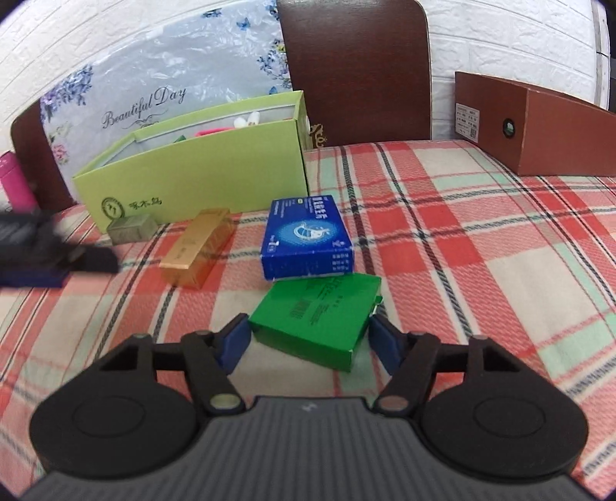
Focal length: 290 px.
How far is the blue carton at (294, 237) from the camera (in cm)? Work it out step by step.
Real size ≈ 5.5 cm
Opposite edges: (263, 240), (347, 233)
Size in the image = √((347 − 263)² + (240 − 233)²) = 84 px
Depth = focal length × real size ÷ size in the image = 290 × 5.5 ÷ 84 = 19.0 cm
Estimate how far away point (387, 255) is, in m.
0.209
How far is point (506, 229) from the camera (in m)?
0.210
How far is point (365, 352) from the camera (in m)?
0.145
